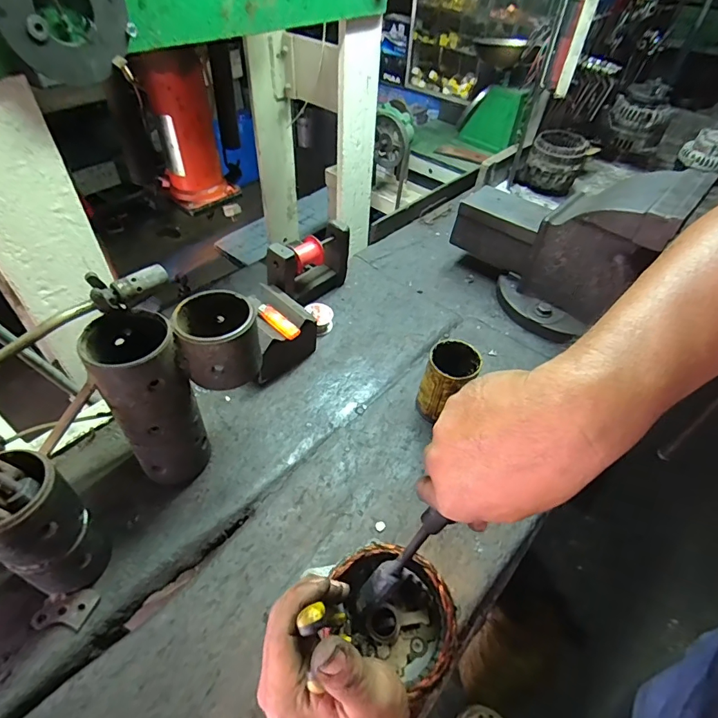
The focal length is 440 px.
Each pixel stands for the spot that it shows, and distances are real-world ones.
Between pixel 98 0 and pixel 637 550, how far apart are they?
1.90m

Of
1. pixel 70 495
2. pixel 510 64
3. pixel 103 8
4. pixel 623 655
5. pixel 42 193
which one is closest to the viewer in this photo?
pixel 70 495

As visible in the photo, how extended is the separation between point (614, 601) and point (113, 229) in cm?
284.8

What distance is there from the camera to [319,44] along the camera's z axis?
0.95 meters

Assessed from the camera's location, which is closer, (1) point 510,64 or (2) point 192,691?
(2) point 192,691

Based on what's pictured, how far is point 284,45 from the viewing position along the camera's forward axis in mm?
1006

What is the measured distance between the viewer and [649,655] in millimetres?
1166

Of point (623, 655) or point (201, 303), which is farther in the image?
point (623, 655)

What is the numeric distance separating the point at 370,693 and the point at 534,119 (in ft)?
4.53

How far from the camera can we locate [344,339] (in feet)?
2.63

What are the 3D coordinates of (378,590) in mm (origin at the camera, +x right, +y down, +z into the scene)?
(19, 221, 420)

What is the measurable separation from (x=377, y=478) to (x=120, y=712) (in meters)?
0.37

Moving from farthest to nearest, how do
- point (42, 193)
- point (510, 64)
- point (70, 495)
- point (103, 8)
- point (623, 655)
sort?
point (510, 64)
point (623, 655)
point (42, 193)
point (103, 8)
point (70, 495)

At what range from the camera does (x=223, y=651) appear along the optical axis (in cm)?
47.4

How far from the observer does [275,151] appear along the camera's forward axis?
3.871ft

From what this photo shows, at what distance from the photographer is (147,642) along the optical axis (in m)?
0.47

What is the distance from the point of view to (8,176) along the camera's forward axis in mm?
529

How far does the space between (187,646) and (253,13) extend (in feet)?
2.76

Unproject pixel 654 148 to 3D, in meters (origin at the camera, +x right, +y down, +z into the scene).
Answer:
(0.851, -0.606, 1.264)

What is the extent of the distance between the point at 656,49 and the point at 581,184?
582 mm

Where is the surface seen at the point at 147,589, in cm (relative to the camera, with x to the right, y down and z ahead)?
(-24.5, 26.8, 50.8)

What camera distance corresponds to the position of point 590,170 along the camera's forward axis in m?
1.29

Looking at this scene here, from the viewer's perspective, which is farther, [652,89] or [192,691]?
[652,89]
